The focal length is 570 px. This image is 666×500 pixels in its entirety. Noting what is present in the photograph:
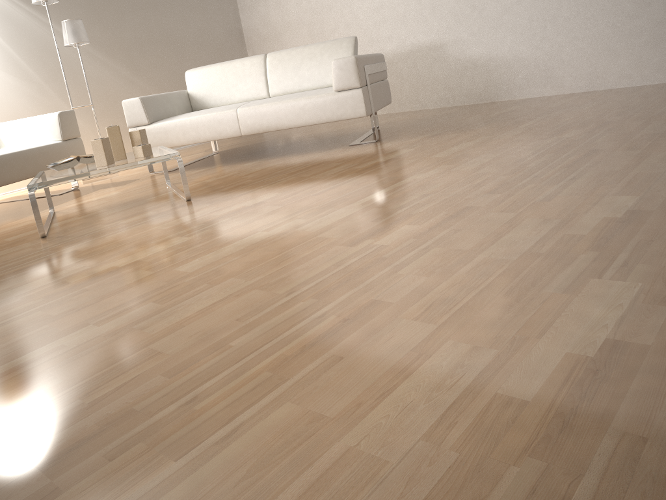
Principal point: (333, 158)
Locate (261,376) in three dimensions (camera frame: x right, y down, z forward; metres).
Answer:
(-0.13, 0.38, 1.01)

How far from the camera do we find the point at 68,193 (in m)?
4.05

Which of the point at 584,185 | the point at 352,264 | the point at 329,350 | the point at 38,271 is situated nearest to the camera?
the point at 329,350

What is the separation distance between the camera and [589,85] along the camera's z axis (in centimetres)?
437

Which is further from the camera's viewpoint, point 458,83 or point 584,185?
point 458,83

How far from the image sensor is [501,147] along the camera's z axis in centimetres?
275

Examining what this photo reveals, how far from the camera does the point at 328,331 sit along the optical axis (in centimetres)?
114

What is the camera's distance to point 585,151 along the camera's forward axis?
2.33m

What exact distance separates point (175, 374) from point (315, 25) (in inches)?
208

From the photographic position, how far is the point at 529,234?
58.0 inches

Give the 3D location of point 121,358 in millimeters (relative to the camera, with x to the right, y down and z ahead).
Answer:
(-440, 416, 1188)

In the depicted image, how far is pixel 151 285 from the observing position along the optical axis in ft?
5.36

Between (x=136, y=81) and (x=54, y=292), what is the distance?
170 inches

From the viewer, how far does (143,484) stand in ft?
2.55

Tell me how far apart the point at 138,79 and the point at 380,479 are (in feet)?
18.3

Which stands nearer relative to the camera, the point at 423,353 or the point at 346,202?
the point at 423,353

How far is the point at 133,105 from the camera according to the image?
405cm

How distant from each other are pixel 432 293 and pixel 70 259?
1.49 meters

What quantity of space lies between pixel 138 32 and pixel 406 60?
2722mm

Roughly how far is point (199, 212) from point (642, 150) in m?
1.83

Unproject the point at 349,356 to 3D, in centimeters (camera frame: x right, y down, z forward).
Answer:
(3, 35, 102)

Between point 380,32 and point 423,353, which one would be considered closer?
point 423,353

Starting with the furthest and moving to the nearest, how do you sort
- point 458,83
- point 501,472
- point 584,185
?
point 458,83 → point 584,185 → point 501,472
